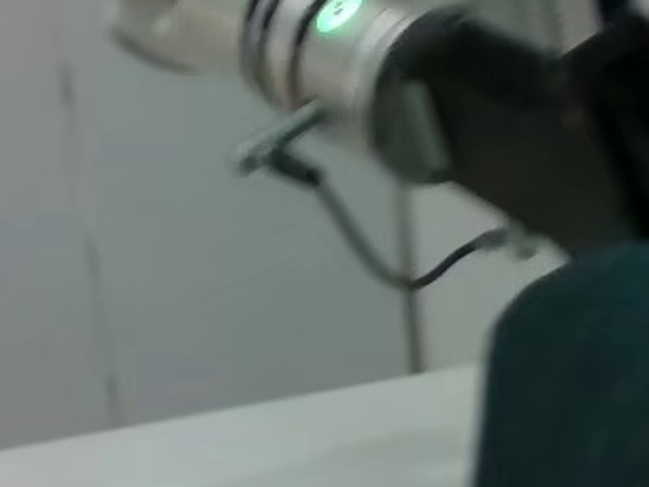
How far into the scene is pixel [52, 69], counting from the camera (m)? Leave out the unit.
1.448
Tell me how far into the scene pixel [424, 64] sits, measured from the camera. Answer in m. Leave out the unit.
0.347
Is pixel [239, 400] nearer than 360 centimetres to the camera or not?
Yes.
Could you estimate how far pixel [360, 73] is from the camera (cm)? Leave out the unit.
35.7
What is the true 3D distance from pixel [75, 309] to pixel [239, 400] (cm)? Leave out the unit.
22.3
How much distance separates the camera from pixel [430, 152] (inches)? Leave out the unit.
14.0
